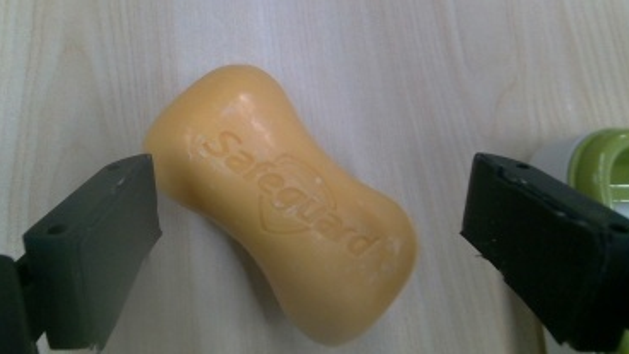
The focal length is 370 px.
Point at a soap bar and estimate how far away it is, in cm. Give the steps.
Location: (282, 204)
Edges: (178, 96), (388, 307)
Apparent size = sqrt((388 - 178)^2 + (307 - 96)^2) = 298 px
Physical size: about 8.9 cm
Distance from the camera = focal length * physical size / apparent size = 370 * 8.9 / 298 = 11.1 cm
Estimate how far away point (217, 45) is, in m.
0.145
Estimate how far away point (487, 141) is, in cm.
15.6
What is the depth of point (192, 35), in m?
0.144
